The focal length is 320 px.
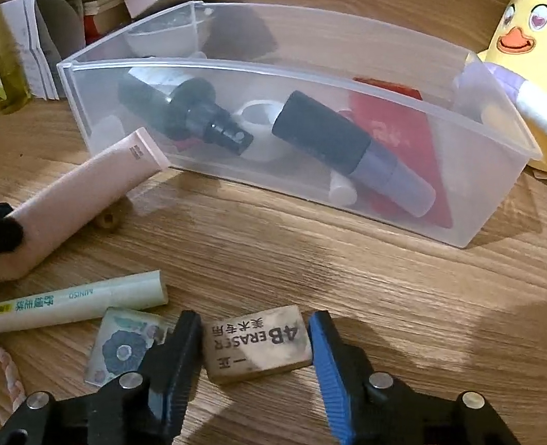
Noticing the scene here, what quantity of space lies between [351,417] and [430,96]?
0.268 metres

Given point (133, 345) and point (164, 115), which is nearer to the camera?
point (133, 345)

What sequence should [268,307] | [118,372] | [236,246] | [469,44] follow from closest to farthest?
[118,372] < [268,307] < [236,246] < [469,44]

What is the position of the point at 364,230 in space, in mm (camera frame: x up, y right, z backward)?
(-4, 49, -164)

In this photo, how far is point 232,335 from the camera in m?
0.112

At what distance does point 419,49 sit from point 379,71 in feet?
0.140

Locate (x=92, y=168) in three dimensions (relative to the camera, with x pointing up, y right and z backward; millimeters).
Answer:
(29, -93, -144)

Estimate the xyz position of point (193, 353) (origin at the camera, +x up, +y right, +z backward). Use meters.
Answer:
(-0.045, -0.027, -0.100)

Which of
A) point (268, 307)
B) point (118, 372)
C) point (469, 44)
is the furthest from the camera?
point (469, 44)

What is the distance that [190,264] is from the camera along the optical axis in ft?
0.480

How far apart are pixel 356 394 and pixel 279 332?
0.156 feet

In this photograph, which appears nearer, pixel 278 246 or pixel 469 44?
pixel 278 246

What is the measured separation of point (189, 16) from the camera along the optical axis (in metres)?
0.244

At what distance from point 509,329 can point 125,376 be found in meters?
0.171

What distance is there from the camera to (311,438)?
0.097m

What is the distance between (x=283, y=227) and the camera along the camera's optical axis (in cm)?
16.3

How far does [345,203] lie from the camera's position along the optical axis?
0.547 ft

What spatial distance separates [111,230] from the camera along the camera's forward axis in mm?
159

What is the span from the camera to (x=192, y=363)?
9.5 centimetres

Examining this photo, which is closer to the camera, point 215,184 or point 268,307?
point 268,307

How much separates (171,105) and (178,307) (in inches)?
3.95

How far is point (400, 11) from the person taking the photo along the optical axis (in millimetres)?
266

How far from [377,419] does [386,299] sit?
0.078 m
